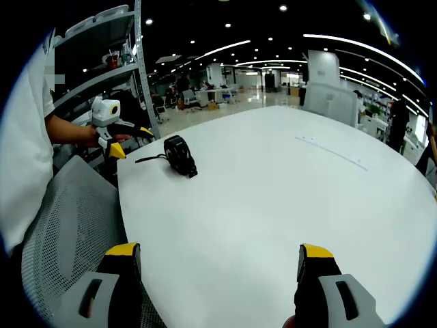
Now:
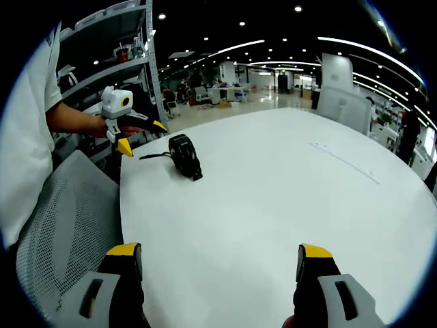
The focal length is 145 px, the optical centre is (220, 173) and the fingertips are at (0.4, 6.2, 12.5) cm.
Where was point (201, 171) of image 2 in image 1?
[196, 168]
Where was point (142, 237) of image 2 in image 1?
[142, 237]
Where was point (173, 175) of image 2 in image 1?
[169, 174]
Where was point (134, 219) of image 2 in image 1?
[134, 220]
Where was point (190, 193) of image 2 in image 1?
[187, 193]
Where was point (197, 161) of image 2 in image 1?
[192, 159]
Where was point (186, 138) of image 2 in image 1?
[180, 139]
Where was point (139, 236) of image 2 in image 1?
[139, 236]
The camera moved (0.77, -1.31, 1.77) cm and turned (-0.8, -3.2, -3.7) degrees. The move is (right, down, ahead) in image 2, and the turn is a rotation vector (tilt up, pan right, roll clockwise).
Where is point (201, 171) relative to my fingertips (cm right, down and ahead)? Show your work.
In image 1: (196, 168)
Lens distortion: small
Corrected for the turn = (196, 168) rotated by (0.8, 3.2, 3.7) degrees = (205, 165)
Parallax in y = 165 − 171 = -6 px, too small to triangulate
Depth by eye ≈ 34.5 cm
Right of the camera ≈ -4.7 cm
Down from the camera ≈ -0.4 cm
Offset = (right, down, depth) − fingertips = (-4.7, -0.4, 34.5) − (0.4, 6.2, 12.5) = (-5.1, -6.6, 22.0) cm
Between the fingers? no
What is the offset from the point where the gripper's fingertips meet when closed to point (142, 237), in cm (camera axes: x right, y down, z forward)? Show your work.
In image 1: (142, 237)
Lens distortion: too large to triangulate
Depth by eye ≈ 19.7 cm
Right of the camera ≈ -13.0 cm
Down from the camera ≈ 10.6 cm
Offset = (right, down, depth) − fingertips = (-13.0, 10.6, 19.7) − (0.4, 6.2, 12.5) = (-13.4, 4.4, 7.2) cm
Between the fingers? no
